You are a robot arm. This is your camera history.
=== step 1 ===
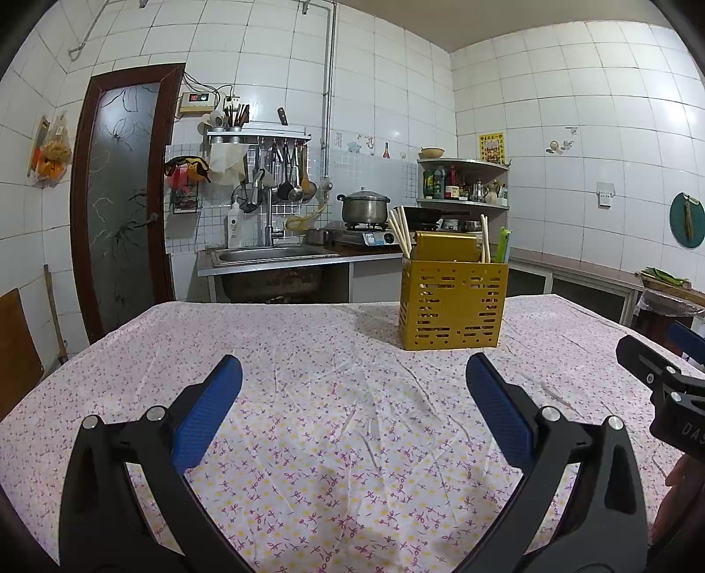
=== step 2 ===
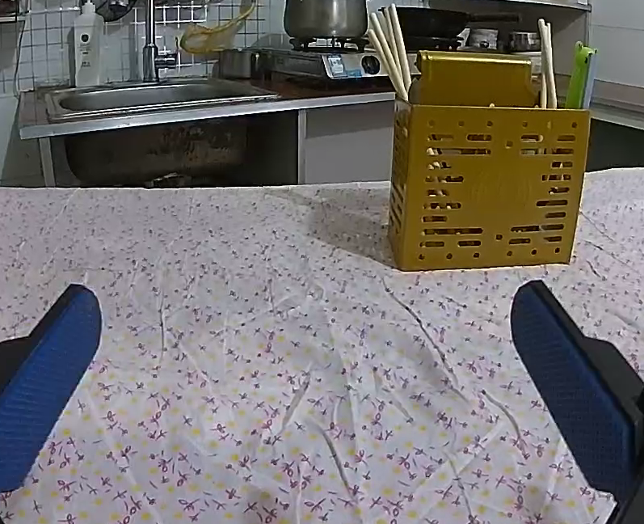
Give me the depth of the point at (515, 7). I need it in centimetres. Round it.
about 192 cm
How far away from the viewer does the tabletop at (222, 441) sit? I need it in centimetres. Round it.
about 23 cm
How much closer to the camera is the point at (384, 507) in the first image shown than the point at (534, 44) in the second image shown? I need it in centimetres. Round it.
173 cm
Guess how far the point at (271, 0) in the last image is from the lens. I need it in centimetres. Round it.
about 150 cm
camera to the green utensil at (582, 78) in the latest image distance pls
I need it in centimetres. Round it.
about 34 cm
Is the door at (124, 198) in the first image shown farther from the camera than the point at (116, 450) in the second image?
yes
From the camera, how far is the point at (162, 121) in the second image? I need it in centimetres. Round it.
about 91 cm
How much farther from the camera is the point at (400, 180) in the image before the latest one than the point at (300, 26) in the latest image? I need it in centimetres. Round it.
66 cm
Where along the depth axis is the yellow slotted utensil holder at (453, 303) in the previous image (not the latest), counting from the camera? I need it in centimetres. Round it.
about 36 cm
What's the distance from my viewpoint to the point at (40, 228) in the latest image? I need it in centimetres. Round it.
about 42 cm
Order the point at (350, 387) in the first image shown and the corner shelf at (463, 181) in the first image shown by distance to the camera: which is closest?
the point at (350, 387) in the first image shown
